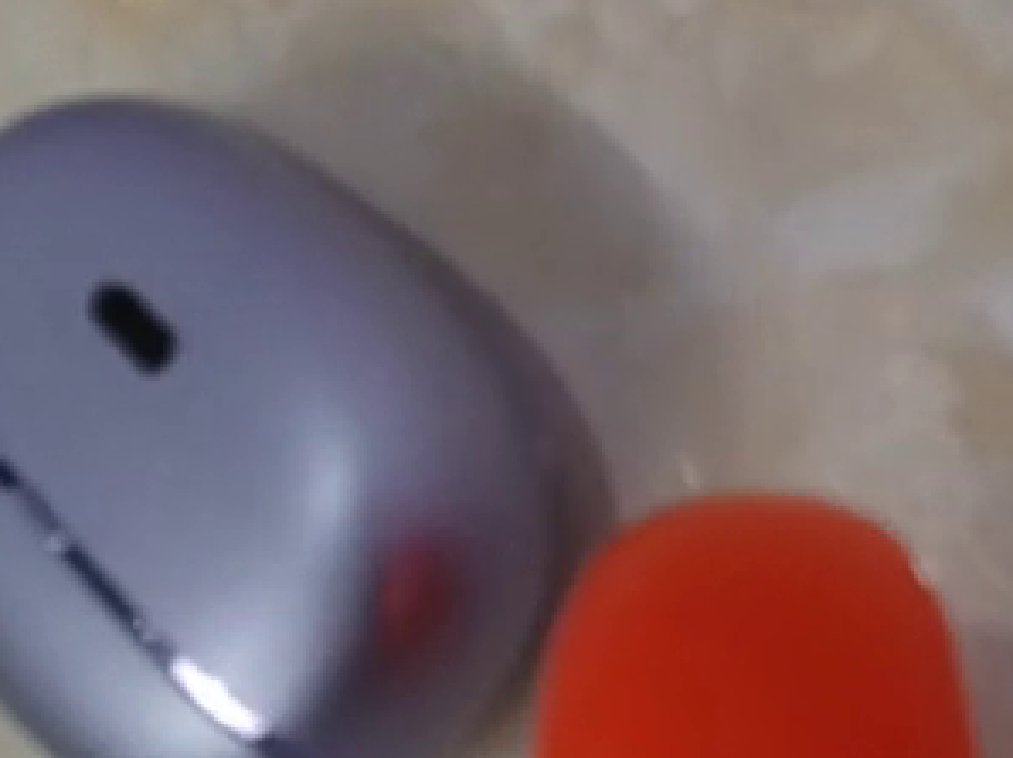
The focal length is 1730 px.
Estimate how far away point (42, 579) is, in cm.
11.7
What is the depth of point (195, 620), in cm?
11.1
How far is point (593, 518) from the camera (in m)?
0.13
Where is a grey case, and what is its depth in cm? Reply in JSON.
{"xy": [209, 463], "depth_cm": 11.3}
